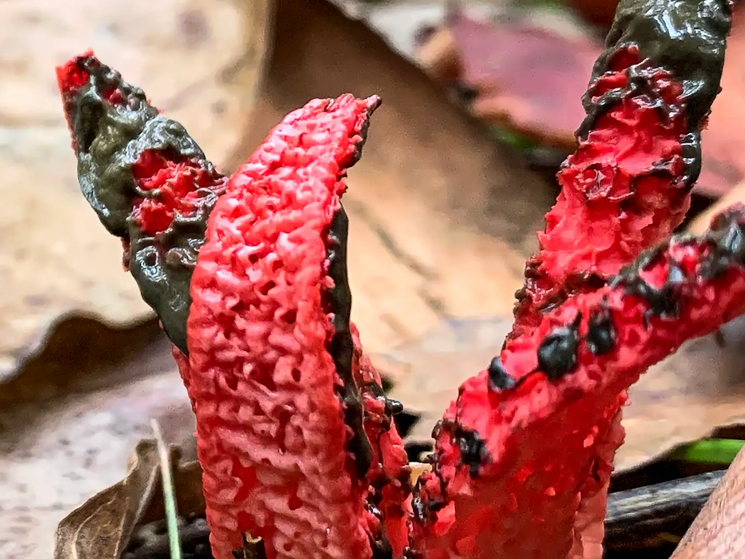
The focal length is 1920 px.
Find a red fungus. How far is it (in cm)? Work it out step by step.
Pixel: (519, 407)
Edges: (220, 554), (729, 24)
Span in pixels = sqrt((729 - 220)**2 + (554 - 24)**2) = 735 px
Actual span ~ 5.3 cm
Distance = focal length * actual span / span in pixels = 1920 * 5.3 / 735 = 13.8 cm
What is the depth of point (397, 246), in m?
0.222
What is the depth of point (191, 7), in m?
0.233
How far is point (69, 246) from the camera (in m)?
0.208
